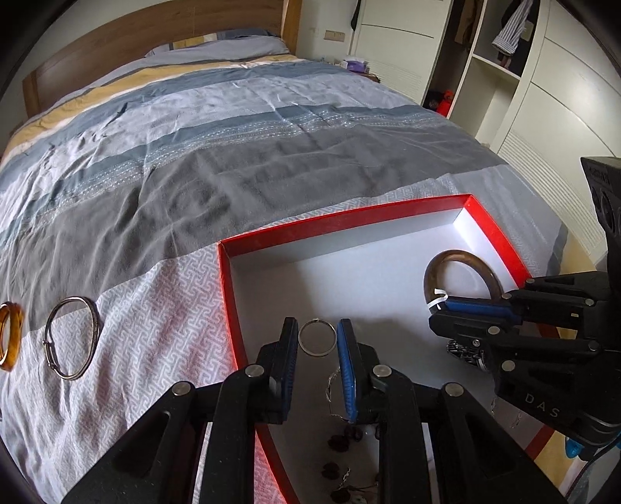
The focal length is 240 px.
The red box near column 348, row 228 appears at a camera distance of 15 centimetres.
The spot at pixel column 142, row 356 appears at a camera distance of 11 centimetres.
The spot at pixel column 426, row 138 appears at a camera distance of 34 centimetres.
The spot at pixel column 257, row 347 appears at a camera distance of 12 centimetres.
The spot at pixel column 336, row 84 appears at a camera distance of 52 centimetres.
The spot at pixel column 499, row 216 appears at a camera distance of 24 centimetres.
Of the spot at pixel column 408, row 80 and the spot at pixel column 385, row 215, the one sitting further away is the spot at pixel column 408, row 80.
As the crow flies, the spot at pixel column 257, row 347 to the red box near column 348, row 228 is 9 centimetres.
